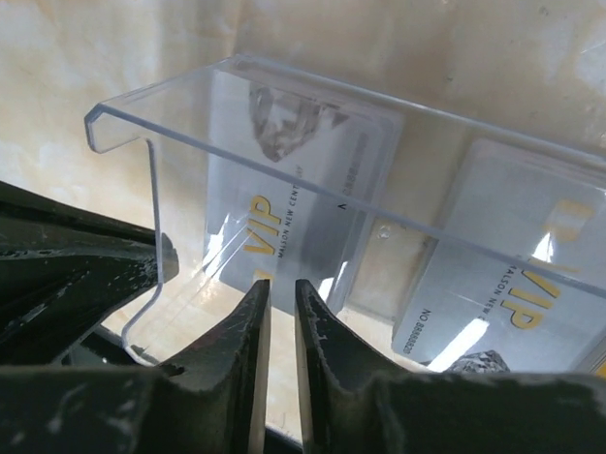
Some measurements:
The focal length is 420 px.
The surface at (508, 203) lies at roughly 11.6 cm from the camera.
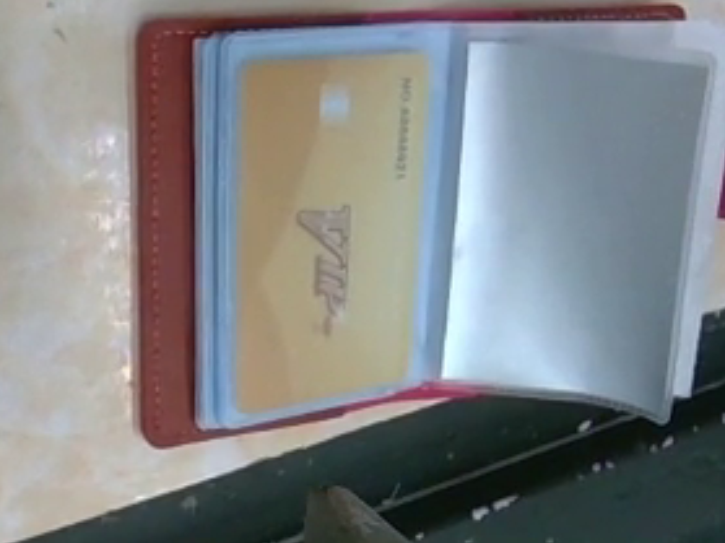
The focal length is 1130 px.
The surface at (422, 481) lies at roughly 35.2 cm from the camera.
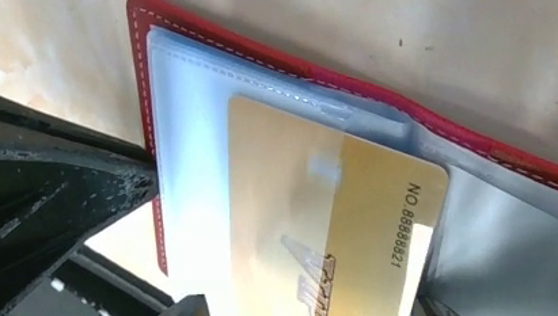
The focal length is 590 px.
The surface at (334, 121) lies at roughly 12.9 cm from the camera.
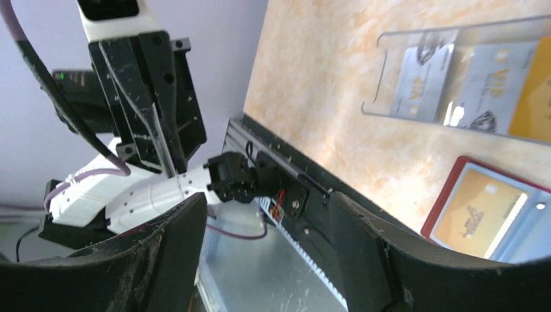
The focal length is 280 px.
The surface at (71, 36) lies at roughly 56.3 cm from the camera.
